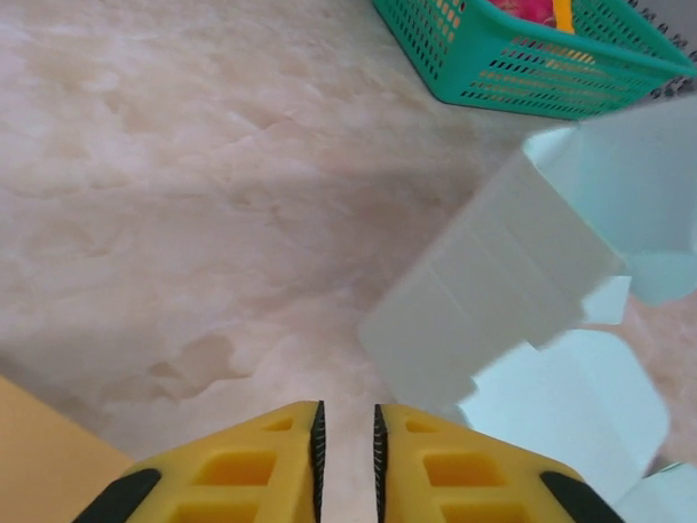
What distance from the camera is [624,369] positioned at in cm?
31.9

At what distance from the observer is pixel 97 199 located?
239mm

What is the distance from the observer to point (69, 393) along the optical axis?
7.20 inches

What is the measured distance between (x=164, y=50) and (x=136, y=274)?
0.651ft

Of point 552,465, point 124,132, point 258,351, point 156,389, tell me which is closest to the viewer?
point 552,465

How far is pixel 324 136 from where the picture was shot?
1.136 ft

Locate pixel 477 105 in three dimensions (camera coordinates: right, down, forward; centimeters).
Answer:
(13.4, -16.1, 46.5)

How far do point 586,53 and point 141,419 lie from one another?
46.7 cm

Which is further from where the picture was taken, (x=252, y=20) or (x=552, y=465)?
(x=252, y=20)

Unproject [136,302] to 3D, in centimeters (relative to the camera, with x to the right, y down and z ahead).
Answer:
(-10.2, 2.0, 21.6)

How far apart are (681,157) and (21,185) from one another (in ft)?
0.92

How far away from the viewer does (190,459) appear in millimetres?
66

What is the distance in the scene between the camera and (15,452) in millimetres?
152

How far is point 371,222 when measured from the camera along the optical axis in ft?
1.02

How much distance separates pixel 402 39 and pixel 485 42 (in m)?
0.13

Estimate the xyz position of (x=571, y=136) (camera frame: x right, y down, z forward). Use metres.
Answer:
(0.074, -0.041, 0.149)

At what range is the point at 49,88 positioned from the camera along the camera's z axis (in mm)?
270

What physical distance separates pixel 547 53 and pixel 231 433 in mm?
444

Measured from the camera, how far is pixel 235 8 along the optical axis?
40.4 cm

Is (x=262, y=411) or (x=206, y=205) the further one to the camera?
(x=206, y=205)

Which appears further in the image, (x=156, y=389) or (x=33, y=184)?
(x=33, y=184)

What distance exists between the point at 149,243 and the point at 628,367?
1.084ft

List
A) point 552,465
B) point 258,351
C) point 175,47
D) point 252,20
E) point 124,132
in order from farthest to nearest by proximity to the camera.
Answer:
point 252,20 → point 175,47 → point 124,132 → point 258,351 → point 552,465
